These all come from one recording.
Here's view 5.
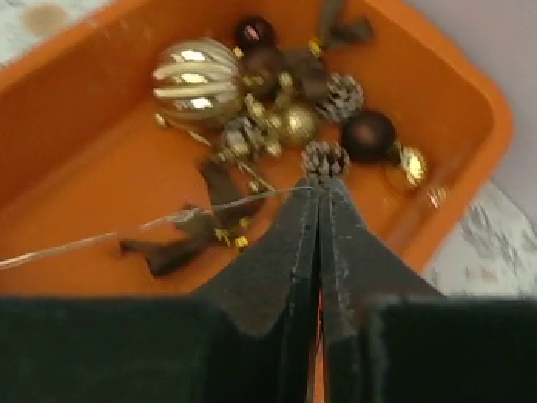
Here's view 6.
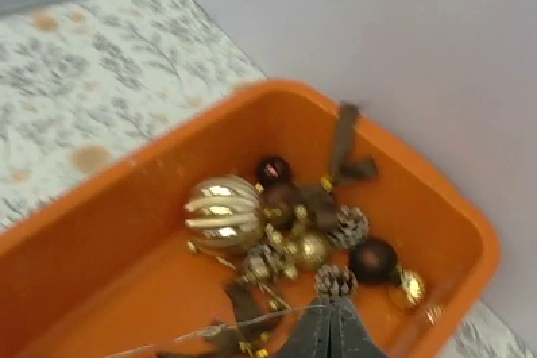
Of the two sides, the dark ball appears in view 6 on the right.
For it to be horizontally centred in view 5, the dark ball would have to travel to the left.
